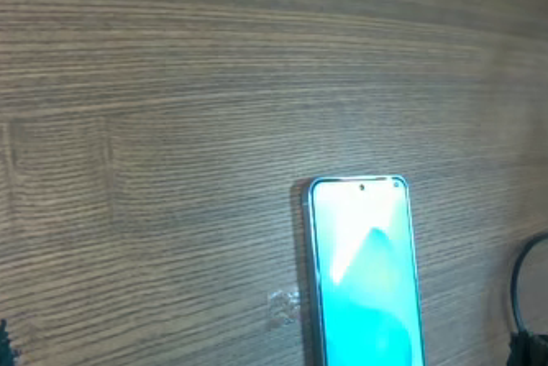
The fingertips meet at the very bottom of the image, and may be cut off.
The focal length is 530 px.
How far across, left or right, is the phone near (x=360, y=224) from the jaws, in centimeters?

4.6 right

How far forward must the end effector still travel before its fingertips draw level with the phone, in centimeters? Leave out the unit.

16.5

